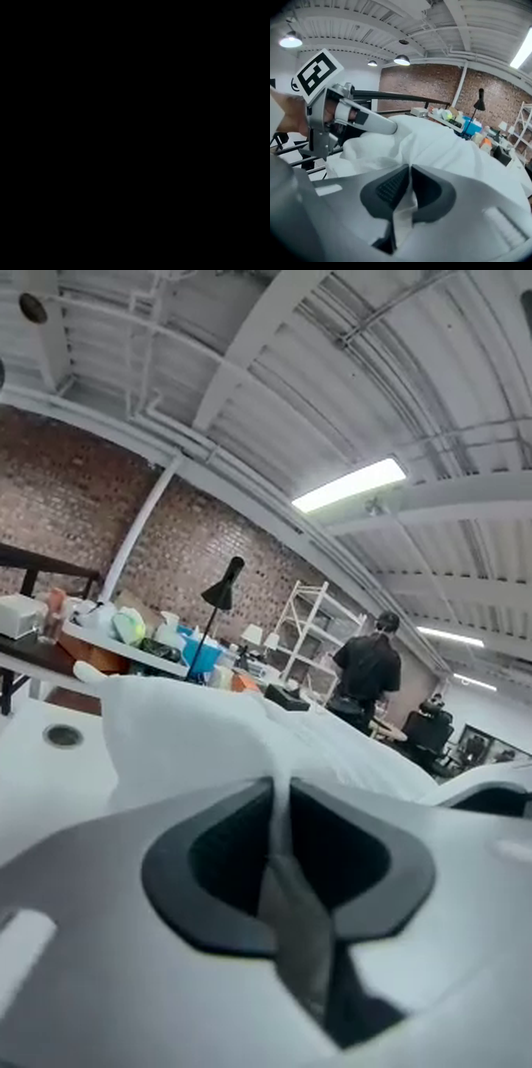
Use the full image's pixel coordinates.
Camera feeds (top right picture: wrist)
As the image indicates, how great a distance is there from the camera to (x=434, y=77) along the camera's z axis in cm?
249.4

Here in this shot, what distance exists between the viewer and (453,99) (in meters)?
2.19

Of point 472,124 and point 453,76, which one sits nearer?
point 472,124

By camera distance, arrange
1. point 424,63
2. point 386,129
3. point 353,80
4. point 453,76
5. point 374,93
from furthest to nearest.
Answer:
point 353,80
point 424,63
point 453,76
point 374,93
point 386,129

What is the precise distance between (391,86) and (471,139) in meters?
5.16

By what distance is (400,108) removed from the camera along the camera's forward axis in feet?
14.08

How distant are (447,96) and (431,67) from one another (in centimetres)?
142.8

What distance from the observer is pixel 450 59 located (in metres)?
1.72

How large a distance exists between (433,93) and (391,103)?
2.87 m

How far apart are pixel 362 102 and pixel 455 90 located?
241.48 inches

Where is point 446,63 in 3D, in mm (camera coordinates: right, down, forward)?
(1594, -2470, 1910)

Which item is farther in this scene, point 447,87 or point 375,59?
point 375,59

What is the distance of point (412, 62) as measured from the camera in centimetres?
293.5

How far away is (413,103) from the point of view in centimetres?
354.5

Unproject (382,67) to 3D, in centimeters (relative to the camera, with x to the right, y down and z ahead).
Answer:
(-156.2, -481.1, 487.5)

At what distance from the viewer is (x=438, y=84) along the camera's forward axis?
244.2 cm

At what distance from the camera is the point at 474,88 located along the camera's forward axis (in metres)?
1.57
